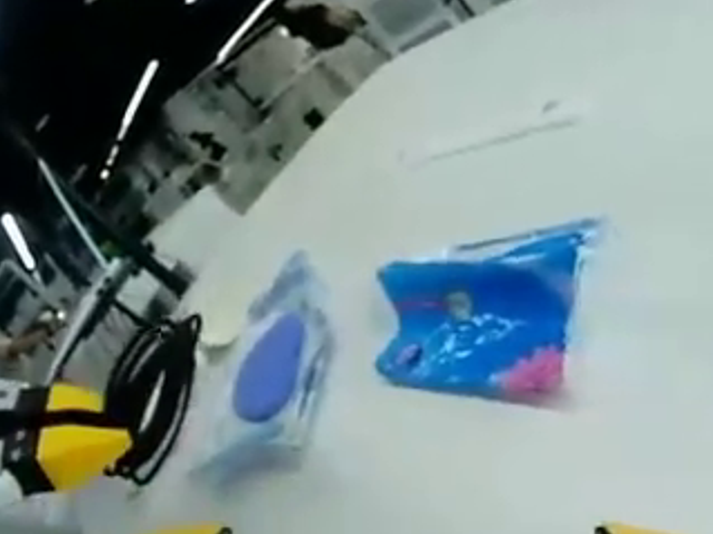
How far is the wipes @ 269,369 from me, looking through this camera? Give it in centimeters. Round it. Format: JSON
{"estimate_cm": 38}
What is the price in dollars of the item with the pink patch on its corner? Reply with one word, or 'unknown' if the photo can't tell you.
Unknown
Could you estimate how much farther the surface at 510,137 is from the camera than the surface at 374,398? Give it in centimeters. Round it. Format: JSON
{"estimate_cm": 12}
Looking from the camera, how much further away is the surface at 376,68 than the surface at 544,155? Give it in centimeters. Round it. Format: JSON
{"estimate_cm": 331}
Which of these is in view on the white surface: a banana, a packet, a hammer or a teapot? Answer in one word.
Packet
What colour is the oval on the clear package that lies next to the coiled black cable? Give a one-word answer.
Purple
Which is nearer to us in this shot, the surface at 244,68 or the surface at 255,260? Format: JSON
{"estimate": "surface at 255,260"}
